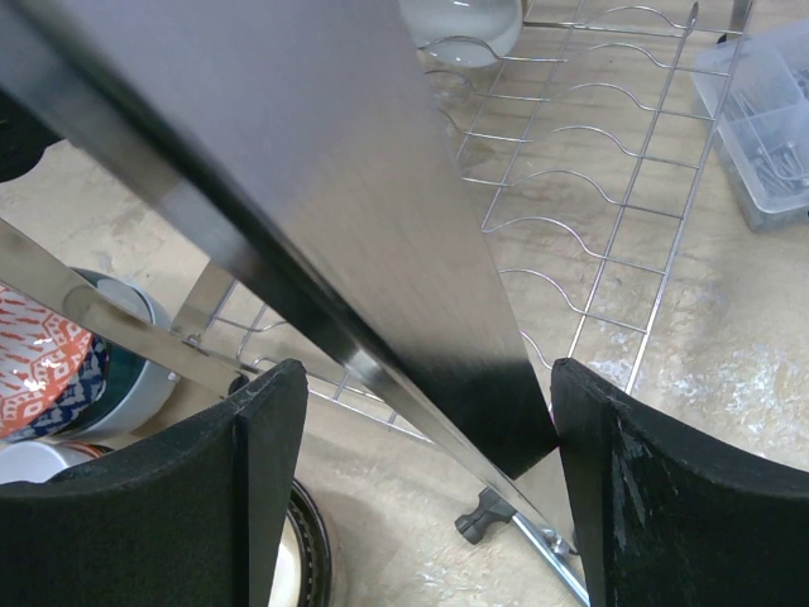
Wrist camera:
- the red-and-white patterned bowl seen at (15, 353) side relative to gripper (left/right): Left.
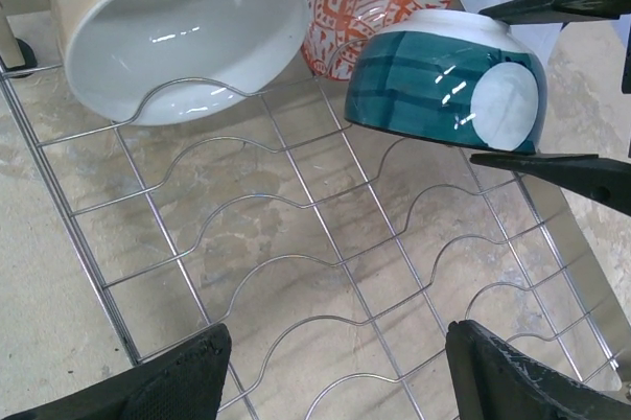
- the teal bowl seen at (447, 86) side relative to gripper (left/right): Right.
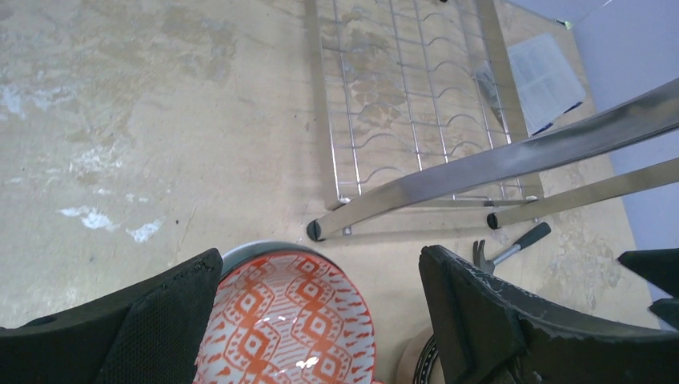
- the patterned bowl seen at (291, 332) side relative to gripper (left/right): Left.
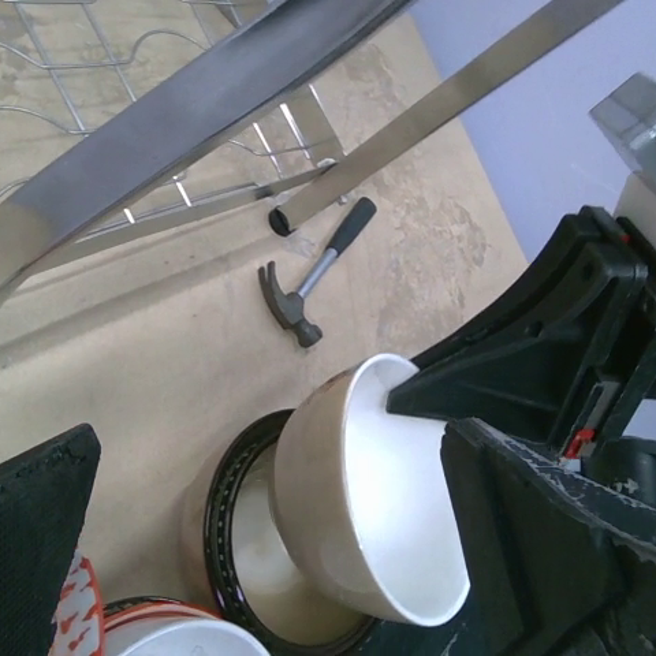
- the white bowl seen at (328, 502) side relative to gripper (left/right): Right.
